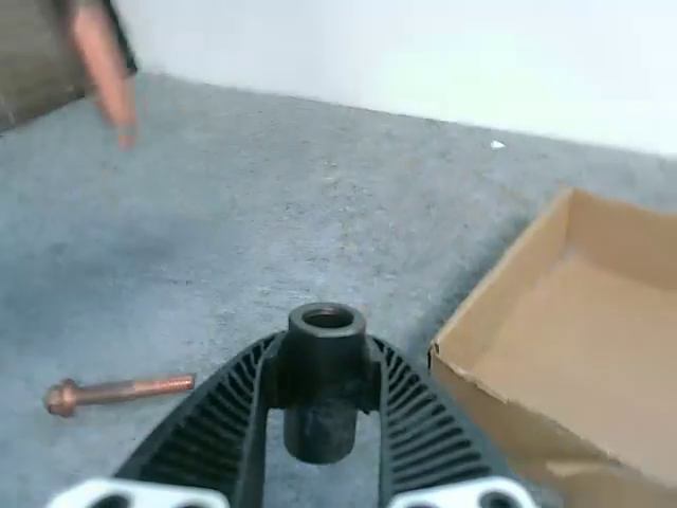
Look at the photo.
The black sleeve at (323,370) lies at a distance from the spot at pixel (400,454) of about 1.2 inches.
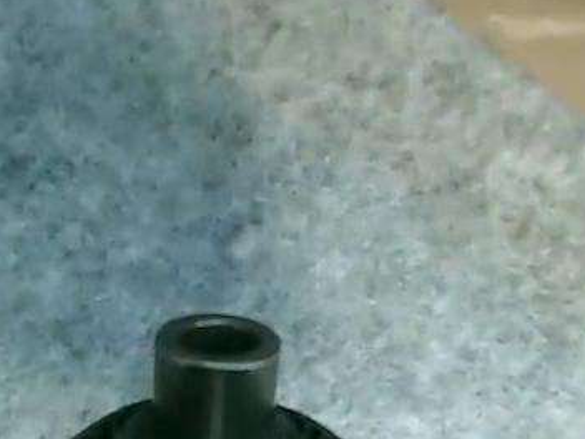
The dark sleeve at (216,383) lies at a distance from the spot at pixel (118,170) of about 2.0 inches.
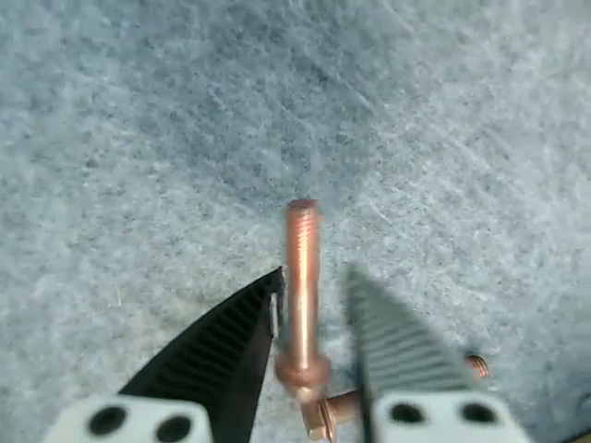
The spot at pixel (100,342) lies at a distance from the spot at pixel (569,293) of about 6.9 inches.
